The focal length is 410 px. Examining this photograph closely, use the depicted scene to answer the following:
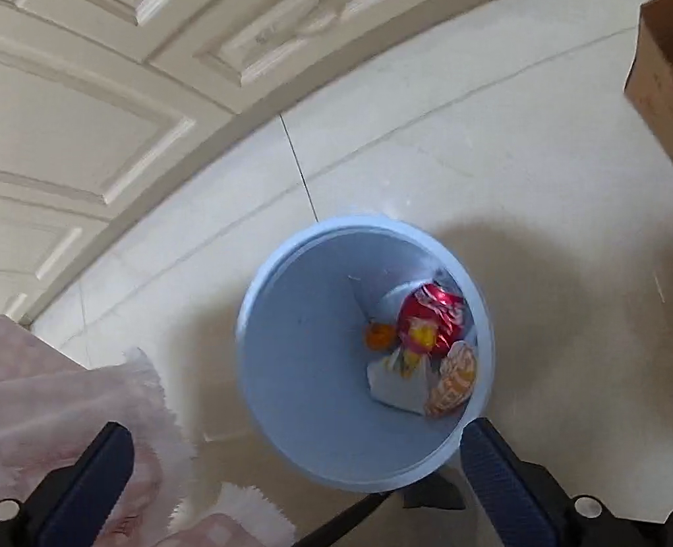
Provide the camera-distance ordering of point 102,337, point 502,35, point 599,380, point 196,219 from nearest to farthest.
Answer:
point 599,380, point 502,35, point 196,219, point 102,337

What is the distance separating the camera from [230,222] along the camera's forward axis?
0.803 metres

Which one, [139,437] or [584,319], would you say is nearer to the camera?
[139,437]

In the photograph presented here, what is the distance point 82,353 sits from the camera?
1.032 meters

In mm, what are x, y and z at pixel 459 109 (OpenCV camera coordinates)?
(205, -272, 613)

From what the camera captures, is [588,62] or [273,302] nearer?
[273,302]

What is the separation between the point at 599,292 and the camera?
1.613 feet

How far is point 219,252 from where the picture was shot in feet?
2.640

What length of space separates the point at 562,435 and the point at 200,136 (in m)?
0.801

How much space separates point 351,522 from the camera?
45.1cm

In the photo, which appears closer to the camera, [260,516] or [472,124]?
[260,516]

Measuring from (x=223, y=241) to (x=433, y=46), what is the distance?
1.835 feet

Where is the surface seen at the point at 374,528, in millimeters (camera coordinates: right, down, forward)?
(73, 419, 579)

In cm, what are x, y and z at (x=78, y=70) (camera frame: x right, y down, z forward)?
(-36.4, -31.0, 45.2)

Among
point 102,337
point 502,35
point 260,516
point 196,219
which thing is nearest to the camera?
point 260,516

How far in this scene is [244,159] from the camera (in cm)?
80.4

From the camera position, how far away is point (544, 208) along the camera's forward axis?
0.541m

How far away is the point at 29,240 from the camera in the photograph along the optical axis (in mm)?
770

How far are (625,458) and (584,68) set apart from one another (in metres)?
0.600

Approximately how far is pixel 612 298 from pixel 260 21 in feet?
2.101

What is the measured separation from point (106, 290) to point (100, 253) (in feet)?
0.345

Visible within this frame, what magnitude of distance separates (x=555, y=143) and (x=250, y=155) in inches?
22.65

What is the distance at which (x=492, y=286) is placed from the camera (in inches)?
22.23
